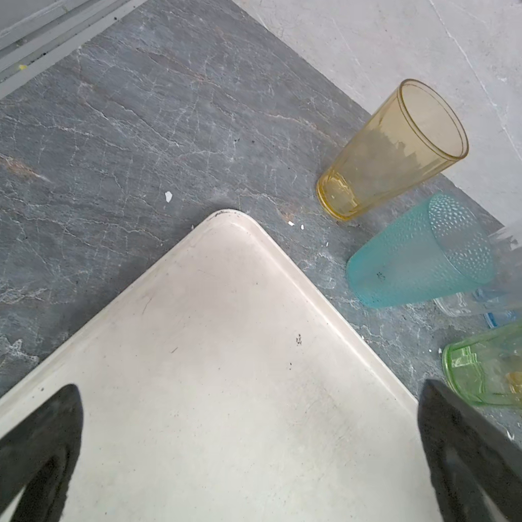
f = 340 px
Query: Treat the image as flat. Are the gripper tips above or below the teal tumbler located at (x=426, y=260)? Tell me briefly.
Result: In the image, the gripper tips are below the teal tumbler located at (x=426, y=260).
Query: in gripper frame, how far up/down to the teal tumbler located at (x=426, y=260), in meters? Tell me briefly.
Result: Move 0.067 meters down.
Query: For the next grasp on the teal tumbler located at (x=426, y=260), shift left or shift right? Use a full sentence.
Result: Measured against the claw, the teal tumbler located at (x=426, y=260) lies right.
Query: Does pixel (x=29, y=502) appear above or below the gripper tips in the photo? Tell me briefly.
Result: Pixel (x=29, y=502) appears below the gripper tips in the photo.
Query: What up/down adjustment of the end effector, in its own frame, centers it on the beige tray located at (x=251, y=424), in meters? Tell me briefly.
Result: Move the gripper 0.155 meters down.
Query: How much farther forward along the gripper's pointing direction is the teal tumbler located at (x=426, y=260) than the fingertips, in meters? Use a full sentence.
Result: The axial distance from the jaws to the teal tumbler located at (x=426, y=260) is 0.168 meters.
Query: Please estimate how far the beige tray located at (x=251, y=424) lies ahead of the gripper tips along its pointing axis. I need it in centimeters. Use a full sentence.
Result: Projected onto the approach axis, the distance from the fingertips to the beige tray located at (x=251, y=424) comes to 9.7 centimeters.
